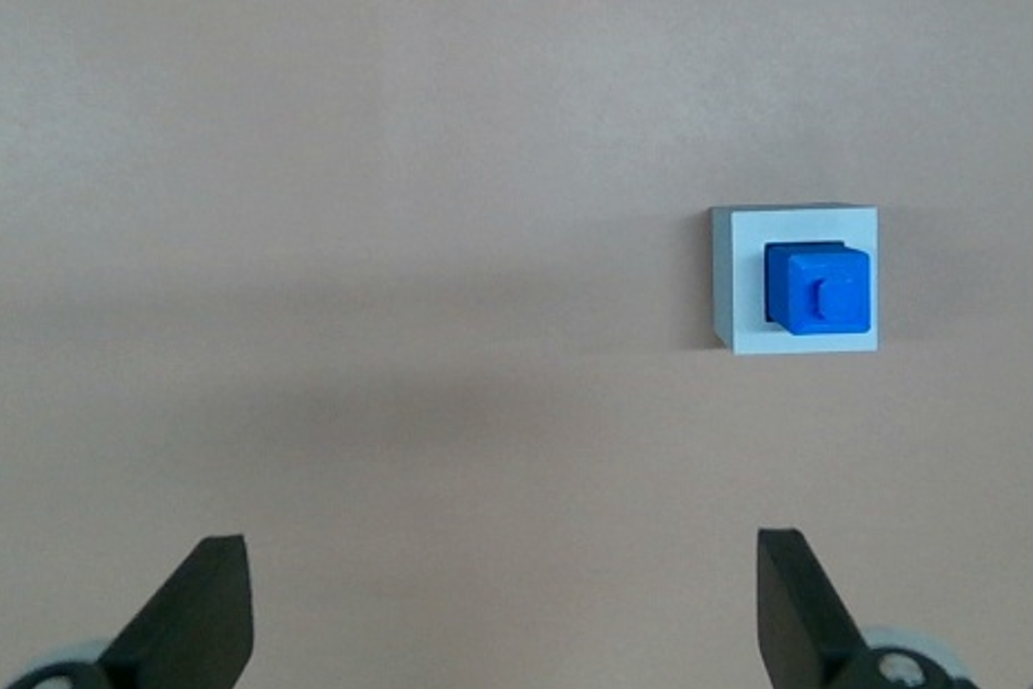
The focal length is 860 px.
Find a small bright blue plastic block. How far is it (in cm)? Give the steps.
Location: (818, 281)
Edges: (767, 288), (869, 288)
Size in the image = 869 − 767 = 102 px
Physical size ≈ 6.0 cm
Distance from the camera = focal length × physical size ÷ size in the image = 860 × 6.0 ÷ 102 = 50.6 cm
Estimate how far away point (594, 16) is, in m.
0.601
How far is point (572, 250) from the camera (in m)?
0.614
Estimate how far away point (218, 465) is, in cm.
62.8
